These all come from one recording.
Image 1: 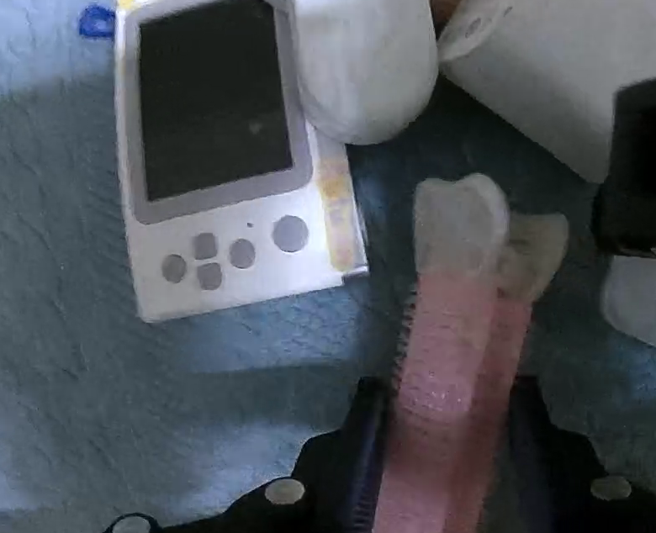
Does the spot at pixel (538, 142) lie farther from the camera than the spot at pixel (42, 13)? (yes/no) No.
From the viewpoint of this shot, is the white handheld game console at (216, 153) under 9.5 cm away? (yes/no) No.
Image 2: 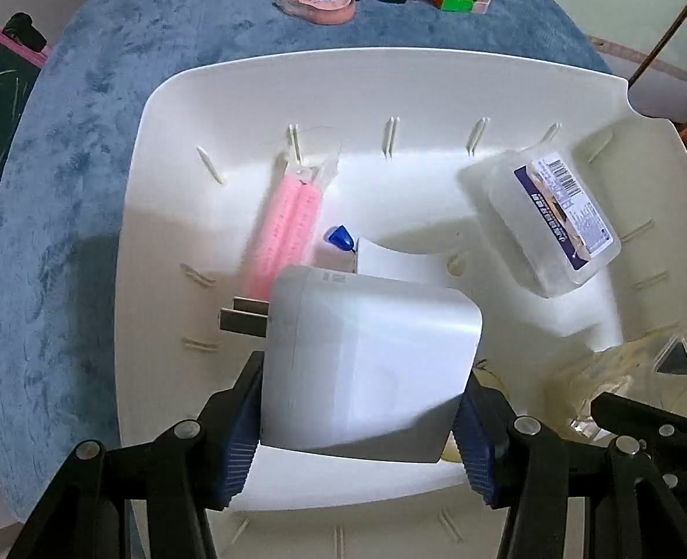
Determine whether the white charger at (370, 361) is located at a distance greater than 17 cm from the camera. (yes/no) No.
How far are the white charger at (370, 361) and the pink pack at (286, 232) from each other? 11.7 cm.
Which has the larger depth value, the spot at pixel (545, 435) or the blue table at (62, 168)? The blue table at (62, 168).
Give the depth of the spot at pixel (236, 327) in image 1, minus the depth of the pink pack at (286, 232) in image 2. -5.6 cm.
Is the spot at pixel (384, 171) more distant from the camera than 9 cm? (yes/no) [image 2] Yes.
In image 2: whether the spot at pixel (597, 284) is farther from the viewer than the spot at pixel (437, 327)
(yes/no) Yes.
